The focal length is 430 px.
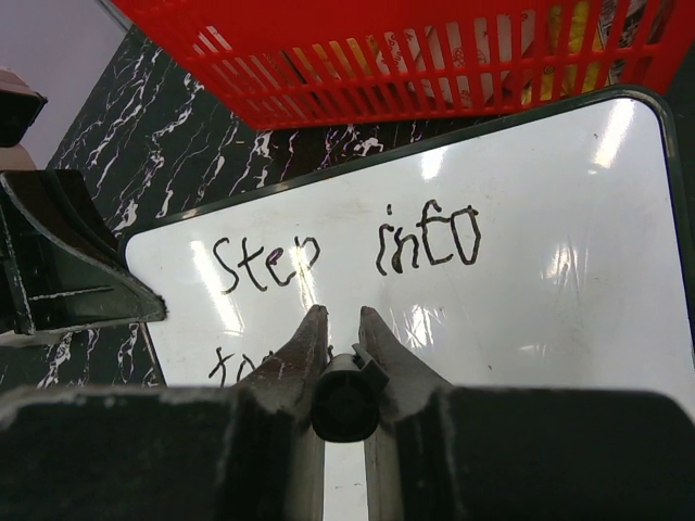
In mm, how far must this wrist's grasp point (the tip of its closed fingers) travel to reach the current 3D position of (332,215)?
87

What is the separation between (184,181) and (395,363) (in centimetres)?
46.2

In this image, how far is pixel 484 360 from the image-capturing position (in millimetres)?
213

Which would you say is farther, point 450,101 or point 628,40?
point 450,101

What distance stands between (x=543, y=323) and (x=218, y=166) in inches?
15.49

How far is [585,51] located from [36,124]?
73.4cm

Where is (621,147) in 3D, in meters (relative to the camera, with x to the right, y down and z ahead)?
(0.116, -0.051, 0.180)

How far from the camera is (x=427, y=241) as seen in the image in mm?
212

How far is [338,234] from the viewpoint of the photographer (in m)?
0.224

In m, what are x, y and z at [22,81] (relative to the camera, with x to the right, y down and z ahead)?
(-0.211, -0.117, 0.269)

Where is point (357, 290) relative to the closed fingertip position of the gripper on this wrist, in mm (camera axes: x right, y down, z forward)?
(5, -6, 77)

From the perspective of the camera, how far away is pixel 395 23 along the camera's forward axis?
0.290 m

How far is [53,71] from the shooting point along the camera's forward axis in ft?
2.151

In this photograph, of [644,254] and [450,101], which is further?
[450,101]

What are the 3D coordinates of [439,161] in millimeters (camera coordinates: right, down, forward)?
(42, -50, 203)

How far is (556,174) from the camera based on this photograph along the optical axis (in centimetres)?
19.0

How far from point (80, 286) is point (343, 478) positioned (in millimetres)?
201

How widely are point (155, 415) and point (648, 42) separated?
344 mm

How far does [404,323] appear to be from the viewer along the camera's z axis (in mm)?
222

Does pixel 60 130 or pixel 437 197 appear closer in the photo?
pixel 437 197

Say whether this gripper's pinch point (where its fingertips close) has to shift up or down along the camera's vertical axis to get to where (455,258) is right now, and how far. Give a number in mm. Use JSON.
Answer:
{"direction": "up", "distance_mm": 22}

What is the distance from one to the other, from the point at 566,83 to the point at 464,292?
0.211 metres

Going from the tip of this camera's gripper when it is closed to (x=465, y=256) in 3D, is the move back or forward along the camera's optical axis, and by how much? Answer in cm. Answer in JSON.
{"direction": "forward", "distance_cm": 5.9}

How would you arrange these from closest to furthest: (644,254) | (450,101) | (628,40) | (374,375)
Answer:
(374,375), (644,254), (628,40), (450,101)

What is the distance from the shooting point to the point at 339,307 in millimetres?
231

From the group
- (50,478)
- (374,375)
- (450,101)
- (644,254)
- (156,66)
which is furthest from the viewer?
(156,66)

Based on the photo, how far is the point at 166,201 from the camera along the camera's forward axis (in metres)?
0.489
